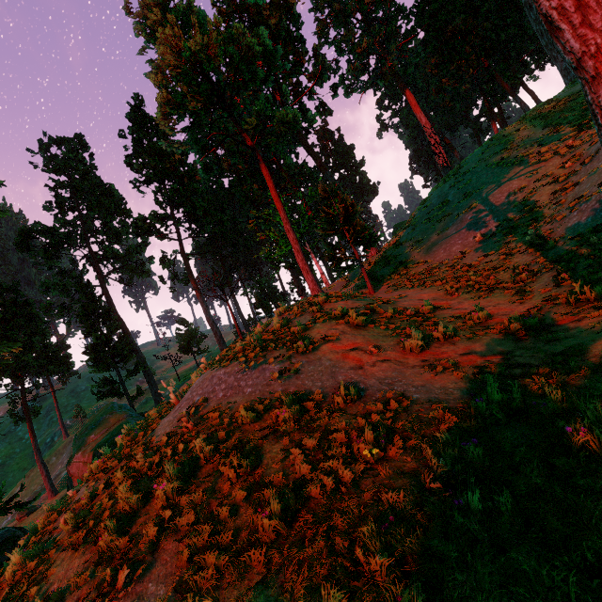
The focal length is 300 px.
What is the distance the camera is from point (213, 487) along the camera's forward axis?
479cm

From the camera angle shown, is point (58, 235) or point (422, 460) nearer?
point (422, 460)

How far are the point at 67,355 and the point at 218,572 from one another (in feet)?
138

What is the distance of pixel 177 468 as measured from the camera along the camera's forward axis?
5199mm

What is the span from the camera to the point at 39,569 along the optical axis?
539 centimetres

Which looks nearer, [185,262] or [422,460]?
[422,460]

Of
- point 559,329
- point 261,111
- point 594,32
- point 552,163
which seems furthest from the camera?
point 261,111

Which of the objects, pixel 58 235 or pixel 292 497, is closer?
pixel 292 497

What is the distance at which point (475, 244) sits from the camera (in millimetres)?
15086

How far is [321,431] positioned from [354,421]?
588mm

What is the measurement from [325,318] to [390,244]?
15.9 m

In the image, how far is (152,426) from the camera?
891 cm

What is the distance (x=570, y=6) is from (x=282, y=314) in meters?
11.6

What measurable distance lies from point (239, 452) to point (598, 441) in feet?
15.6

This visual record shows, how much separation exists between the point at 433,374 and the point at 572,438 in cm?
264

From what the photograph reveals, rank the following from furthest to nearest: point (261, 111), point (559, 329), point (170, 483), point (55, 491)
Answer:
point (55, 491) → point (261, 111) → point (559, 329) → point (170, 483)

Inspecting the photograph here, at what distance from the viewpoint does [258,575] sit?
322 cm

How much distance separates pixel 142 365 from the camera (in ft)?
104

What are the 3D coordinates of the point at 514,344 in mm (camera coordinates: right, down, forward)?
(4574, 935, 6434)

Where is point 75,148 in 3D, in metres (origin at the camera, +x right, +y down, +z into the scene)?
(-28.02, -19.01, 37.44)

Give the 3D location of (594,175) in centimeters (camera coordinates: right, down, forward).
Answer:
(1117, -477, 1144)

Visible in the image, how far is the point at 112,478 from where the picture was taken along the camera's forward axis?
7008 mm

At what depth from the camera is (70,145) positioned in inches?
1494
